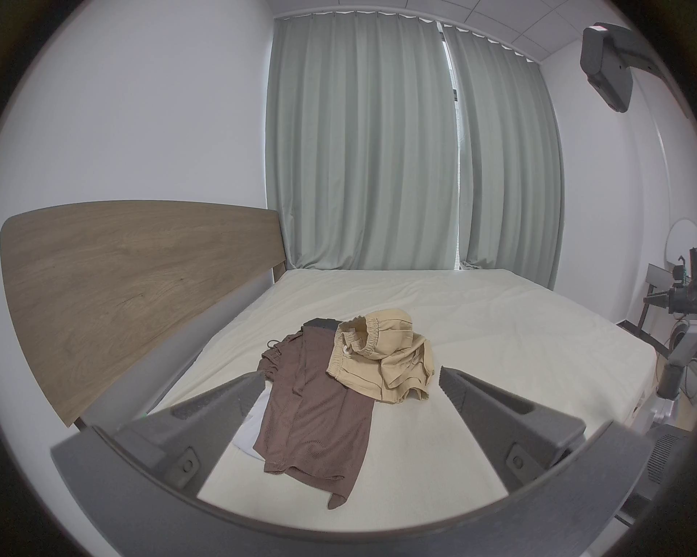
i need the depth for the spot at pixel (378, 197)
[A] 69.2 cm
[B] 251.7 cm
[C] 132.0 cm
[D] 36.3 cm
C
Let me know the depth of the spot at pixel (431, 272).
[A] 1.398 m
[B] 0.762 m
A
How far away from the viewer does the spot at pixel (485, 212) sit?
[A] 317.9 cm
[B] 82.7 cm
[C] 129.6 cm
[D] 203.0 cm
C
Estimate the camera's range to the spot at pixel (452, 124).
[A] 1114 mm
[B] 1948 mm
A
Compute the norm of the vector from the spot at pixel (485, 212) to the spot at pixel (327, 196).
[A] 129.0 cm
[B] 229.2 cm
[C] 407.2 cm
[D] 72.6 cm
A
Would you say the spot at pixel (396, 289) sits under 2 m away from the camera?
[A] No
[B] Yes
B
